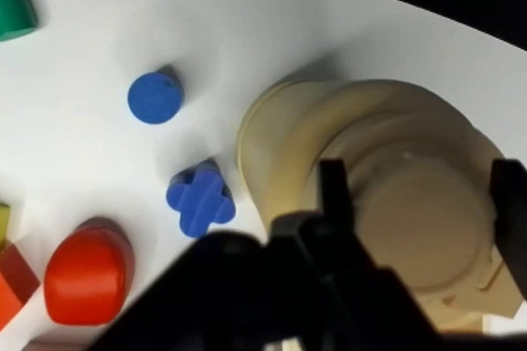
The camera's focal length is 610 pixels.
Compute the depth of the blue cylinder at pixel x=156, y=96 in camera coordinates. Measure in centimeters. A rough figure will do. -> 35 centimeters
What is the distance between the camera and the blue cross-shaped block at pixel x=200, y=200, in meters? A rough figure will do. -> 0.37 meters
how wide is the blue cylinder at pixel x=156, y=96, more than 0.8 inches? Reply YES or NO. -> YES
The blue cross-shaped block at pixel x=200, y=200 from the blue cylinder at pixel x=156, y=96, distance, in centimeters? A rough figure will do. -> 7 centimeters
